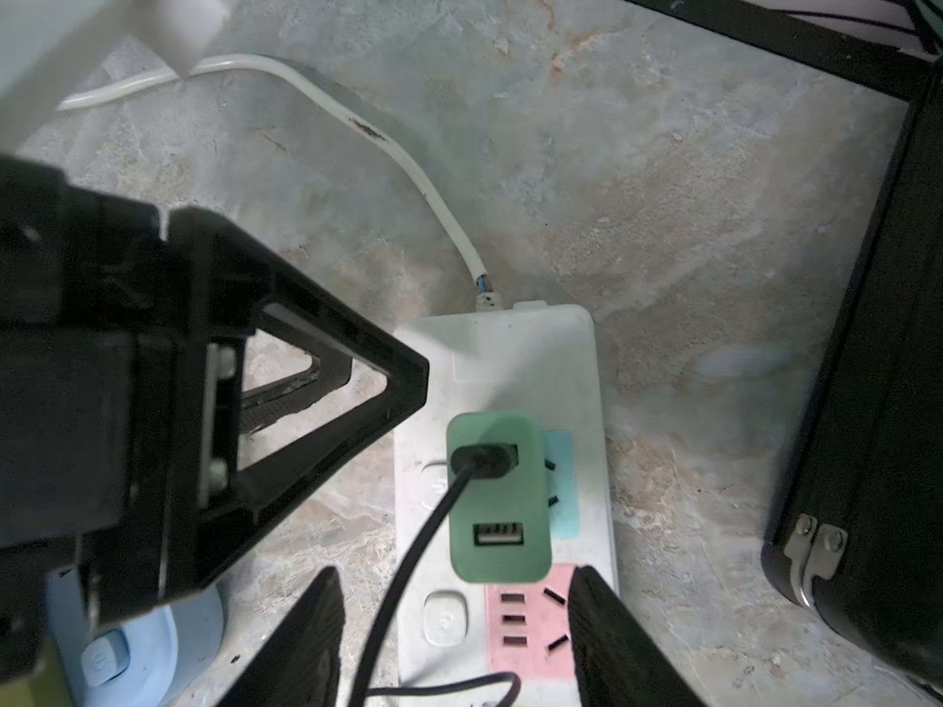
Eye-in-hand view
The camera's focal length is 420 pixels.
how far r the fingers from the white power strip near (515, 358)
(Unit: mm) 83 millimeters
